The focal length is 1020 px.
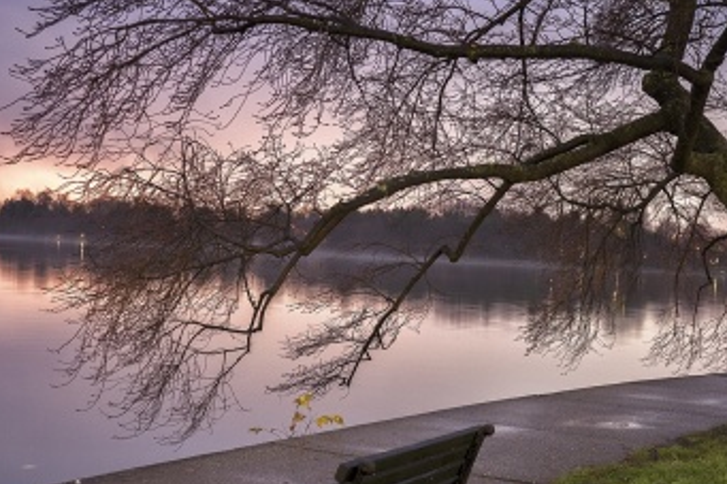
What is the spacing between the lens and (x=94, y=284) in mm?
7139

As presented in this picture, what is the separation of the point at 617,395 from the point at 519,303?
1262 inches

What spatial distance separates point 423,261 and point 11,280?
4854 cm

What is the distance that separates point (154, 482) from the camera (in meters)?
8.54

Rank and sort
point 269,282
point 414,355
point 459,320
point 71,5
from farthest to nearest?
point 459,320
point 414,355
point 269,282
point 71,5

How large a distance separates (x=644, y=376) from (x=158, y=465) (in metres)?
16.6

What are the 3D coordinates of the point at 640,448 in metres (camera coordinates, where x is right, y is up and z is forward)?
(2.86, -2.13, 10.28)

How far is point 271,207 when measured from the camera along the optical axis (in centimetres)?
800

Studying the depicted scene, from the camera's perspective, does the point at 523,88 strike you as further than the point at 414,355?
No

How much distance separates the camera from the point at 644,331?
115ft

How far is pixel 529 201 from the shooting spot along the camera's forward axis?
467 inches

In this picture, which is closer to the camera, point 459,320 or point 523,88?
point 523,88

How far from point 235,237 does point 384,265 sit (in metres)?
1.69

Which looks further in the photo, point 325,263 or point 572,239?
point 572,239

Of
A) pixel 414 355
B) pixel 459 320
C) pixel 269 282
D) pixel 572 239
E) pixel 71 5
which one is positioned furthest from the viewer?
pixel 459 320

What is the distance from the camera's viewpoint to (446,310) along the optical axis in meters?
41.3

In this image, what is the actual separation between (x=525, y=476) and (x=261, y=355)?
17747mm

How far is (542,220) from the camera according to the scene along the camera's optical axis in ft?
41.0

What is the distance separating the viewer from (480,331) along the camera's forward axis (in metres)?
33.0

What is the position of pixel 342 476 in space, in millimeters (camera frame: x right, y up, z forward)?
(-91, -1006, 4347)

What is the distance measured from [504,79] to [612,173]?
3523mm

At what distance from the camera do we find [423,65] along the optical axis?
874 centimetres

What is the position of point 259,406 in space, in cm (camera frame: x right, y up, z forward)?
(-181, -286, 1780)
